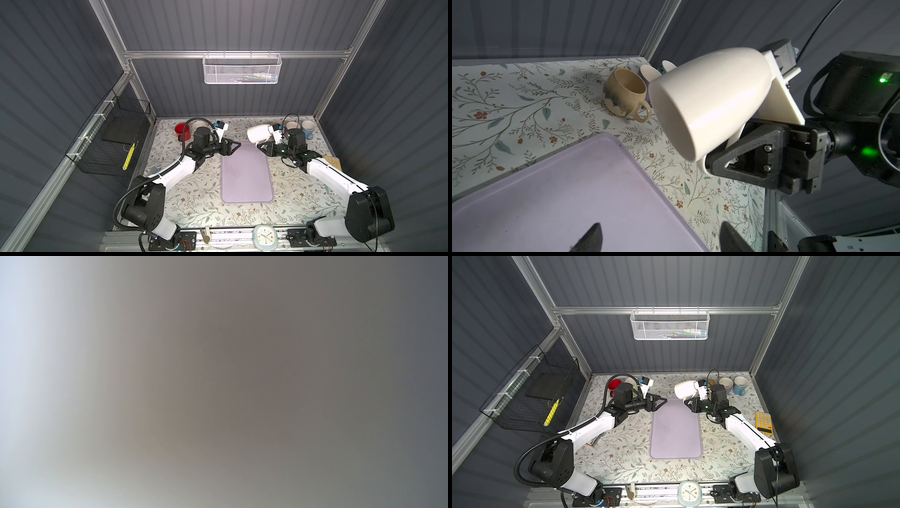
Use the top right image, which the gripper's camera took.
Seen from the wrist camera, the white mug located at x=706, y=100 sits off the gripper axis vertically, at 5 centimetres up.
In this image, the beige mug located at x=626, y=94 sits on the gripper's left.
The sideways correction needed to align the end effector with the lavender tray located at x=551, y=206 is 16 centimetres left.
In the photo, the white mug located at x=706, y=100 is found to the right of the gripper.
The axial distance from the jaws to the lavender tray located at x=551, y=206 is 12 centimetres.
